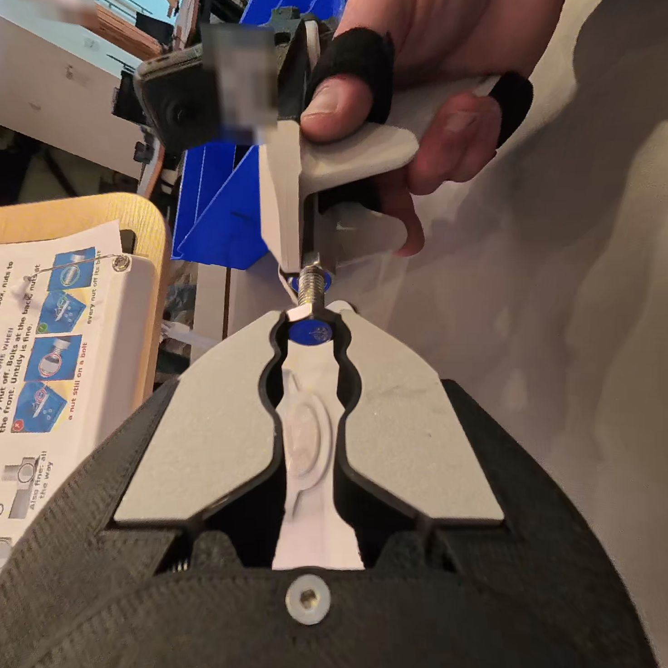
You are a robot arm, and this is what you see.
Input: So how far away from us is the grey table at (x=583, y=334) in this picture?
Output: About 17.8 cm from the camera.
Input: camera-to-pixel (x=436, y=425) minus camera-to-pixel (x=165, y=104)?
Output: Roughly -12.0 cm.
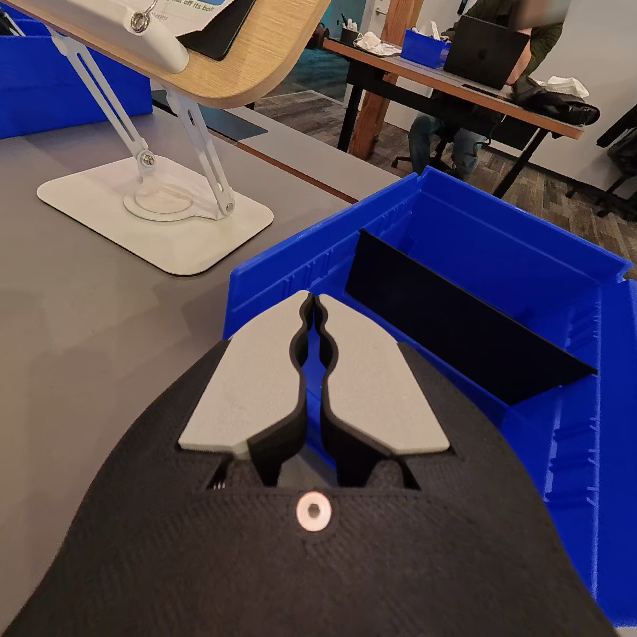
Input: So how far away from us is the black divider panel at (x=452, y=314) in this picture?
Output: About 24.1 cm from the camera.
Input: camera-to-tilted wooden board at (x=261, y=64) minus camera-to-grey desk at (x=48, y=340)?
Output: Roughly -5.2 cm.
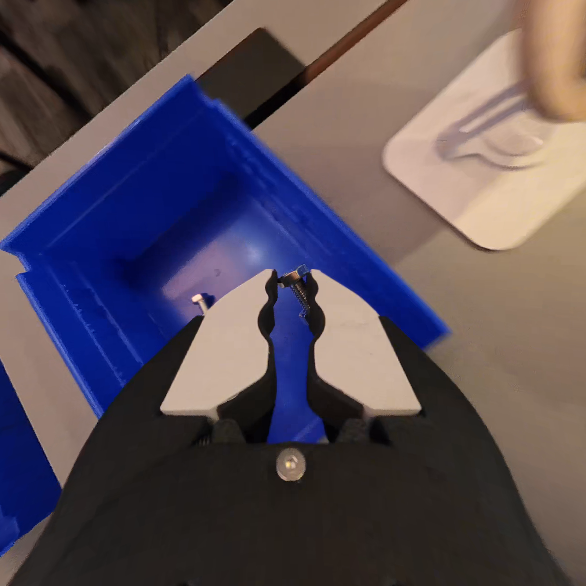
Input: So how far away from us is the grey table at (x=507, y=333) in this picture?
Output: About 23.5 cm from the camera.
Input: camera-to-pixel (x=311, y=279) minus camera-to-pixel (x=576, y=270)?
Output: Roughly -11.4 cm.
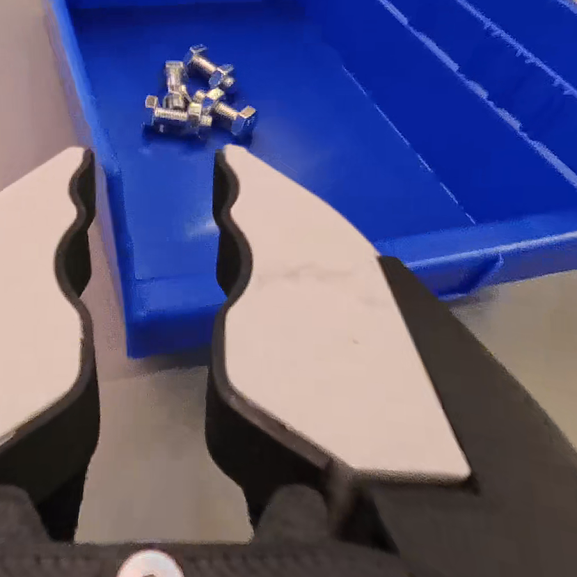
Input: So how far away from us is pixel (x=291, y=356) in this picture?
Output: About 8.0 cm from the camera.
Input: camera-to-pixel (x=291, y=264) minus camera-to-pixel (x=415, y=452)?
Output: Roughly 2.1 cm.
